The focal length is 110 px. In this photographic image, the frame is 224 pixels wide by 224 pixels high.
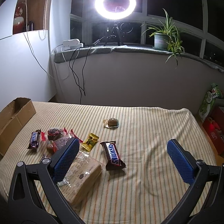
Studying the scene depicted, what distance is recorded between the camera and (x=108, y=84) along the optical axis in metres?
0.66

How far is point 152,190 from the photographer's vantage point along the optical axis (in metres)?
0.15

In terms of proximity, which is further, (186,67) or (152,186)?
(186,67)

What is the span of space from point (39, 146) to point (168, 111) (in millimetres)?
432

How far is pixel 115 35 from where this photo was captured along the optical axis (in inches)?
22.16

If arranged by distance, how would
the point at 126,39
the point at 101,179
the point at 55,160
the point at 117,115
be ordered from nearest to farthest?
the point at 55,160, the point at 101,179, the point at 117,115, the point at 126,39

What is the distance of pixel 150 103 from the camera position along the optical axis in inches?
27.26

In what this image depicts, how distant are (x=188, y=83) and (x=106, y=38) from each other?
2.068ft

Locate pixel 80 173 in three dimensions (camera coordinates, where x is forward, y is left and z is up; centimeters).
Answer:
(15.9, 5.8, -10.9)

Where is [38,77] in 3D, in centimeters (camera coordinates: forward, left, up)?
(54.5, 48.8, 21.7)

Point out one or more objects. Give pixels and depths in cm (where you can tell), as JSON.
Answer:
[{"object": "potted plant", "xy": [163, 39], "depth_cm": 47.0}, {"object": "green bag", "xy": [208, 104], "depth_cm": 55.5}, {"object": "yellow candy", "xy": [90, 142], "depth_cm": 25.8}, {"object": "clear cracker pack", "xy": [83, 174]}, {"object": "red box", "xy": [223, 130]}, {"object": "round jelly cup", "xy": [112, 123], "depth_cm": 29.9}]

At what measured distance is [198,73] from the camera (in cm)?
50.1

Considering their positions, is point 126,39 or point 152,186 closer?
point 152,186

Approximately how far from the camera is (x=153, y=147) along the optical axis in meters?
0.23

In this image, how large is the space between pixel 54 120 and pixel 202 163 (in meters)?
0.39

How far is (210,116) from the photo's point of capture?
56.6cm

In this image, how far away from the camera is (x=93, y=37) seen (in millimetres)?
1123

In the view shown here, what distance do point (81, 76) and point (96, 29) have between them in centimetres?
91.0
